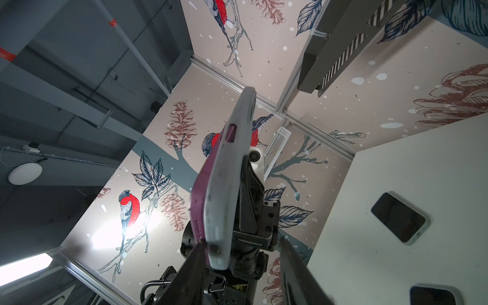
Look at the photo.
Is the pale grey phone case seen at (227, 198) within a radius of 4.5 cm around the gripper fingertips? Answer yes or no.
yes
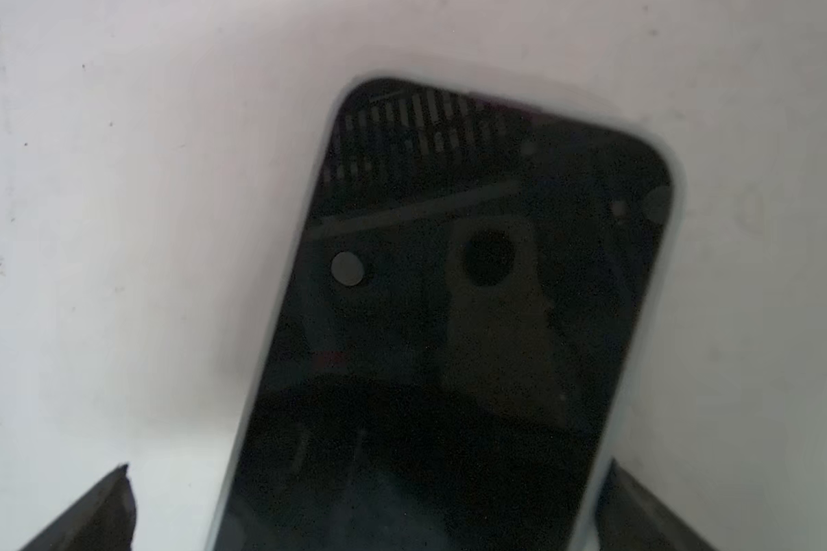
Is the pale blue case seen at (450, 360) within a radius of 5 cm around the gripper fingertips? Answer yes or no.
yes
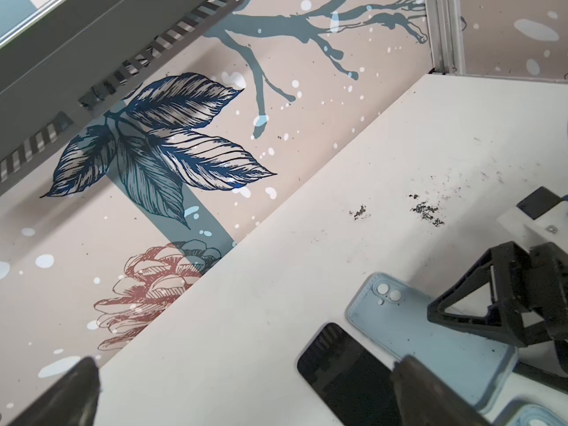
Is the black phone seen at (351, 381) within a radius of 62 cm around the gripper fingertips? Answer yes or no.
yes
